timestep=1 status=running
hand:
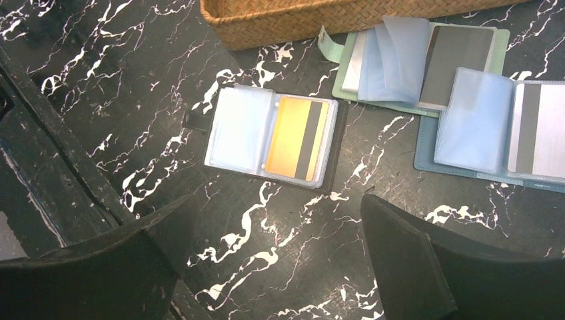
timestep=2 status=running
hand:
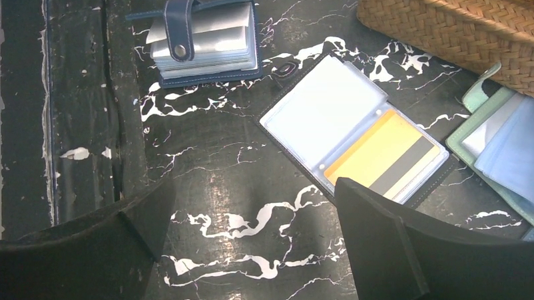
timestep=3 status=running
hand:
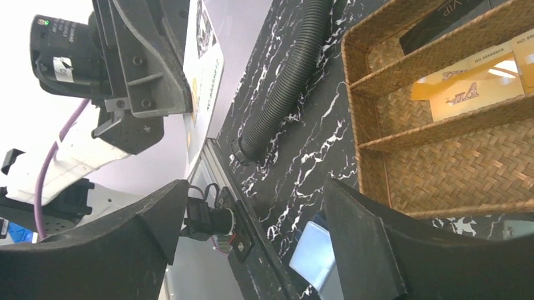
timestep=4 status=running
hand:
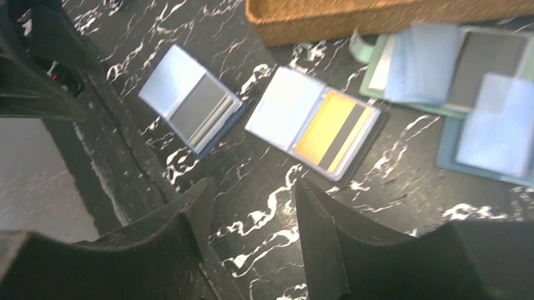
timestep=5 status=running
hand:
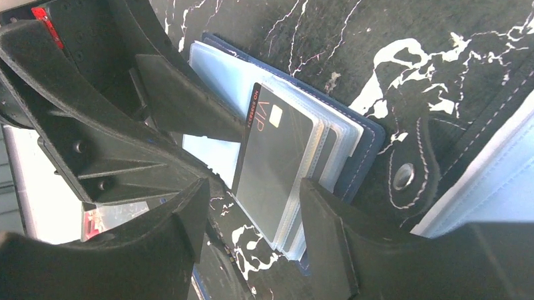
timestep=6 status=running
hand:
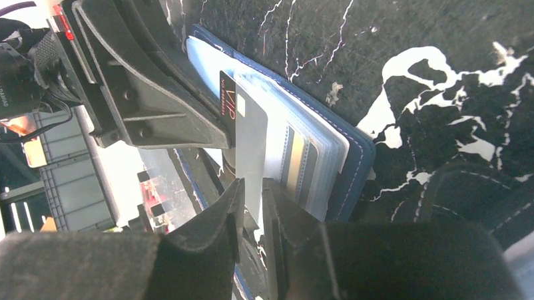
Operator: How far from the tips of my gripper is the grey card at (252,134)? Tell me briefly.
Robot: It measures 0.029 metres.
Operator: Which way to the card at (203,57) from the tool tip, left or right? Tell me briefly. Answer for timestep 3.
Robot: Going by the photo, left.
